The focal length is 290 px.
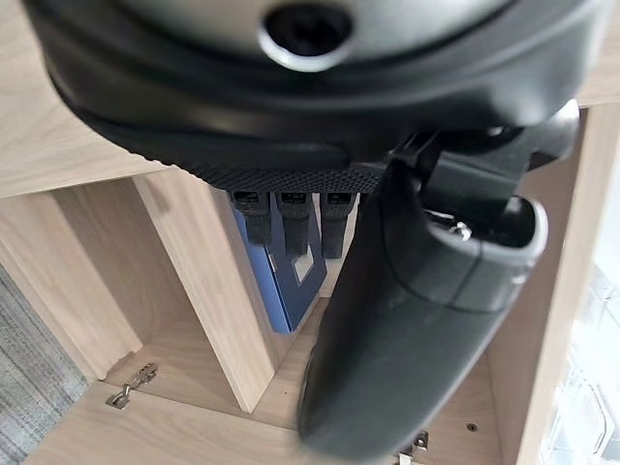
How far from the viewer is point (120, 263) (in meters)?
0.65

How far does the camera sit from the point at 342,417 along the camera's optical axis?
75mm

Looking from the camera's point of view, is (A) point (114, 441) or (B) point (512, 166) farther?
(A) point (114, 441)

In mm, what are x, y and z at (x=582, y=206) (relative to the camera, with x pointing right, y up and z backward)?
(150, 20, -170)

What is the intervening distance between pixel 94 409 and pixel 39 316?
0.680 ft

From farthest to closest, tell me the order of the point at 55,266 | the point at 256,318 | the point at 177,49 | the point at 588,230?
1. the point at 55,266
2. the point at 256,318
3. the point at 588,230
4. the point at 177,49

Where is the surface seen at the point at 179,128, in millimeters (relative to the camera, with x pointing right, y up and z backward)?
(-27, 21, -54)

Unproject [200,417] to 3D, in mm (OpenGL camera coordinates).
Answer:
(-214, -302, -508)

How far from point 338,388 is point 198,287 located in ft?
1.01

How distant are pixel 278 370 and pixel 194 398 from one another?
16.1cm

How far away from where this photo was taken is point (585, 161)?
0.16m

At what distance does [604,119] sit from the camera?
150 mm

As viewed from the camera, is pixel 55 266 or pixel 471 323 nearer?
pixel 471 323

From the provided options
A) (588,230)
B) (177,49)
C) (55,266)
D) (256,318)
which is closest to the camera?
(177,49)

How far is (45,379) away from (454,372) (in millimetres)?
875

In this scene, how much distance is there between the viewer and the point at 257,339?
0.47m

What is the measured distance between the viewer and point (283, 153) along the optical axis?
0.06 m

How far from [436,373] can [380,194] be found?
0.133 ft

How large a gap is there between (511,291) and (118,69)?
7.6cm

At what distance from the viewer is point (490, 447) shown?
379mm

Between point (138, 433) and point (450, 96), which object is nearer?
point (450, 96)

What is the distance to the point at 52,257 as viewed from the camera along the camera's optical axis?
54.5 centimetres

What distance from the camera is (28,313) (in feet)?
1.84
